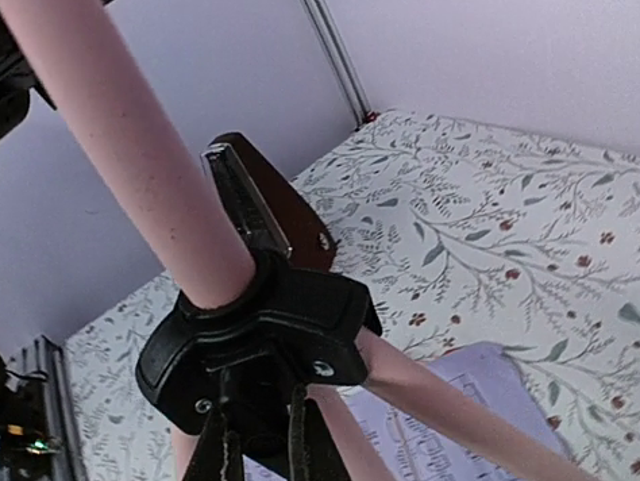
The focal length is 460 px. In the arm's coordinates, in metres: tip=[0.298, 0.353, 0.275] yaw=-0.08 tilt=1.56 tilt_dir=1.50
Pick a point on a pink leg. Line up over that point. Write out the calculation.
Pink leg: at (400, 381)
Where the gripper would land: (266, 419)
Offset right in the image ≈ 0.029 m
Offset up in the image ≈ 0.009 m
Image right, in the arm's axes = (cos(yaw), sin(yaw)) = (cos(-0.08), sin(-0.08)) = (0.997, -0.080)
Image up, in the arm's axes = (-sin(yaw), cos(yaw)) = (0.080, 0.997)
Move = offset right × image right + offset up × image up = 0.029 × (0.997, -0.080) + 0.009 × (0.080, 0.997) = (0.030, 0.007) m
New position = tip + move = (0.298, 0.353) + (0.030, 0.007) = (0.328, 0.360) m
Length of the move = √(0.030² + 0.007²) = 0.031 m
Lined up before the move (within 0.02 m)? 0.031 ≥ 0.02, so no
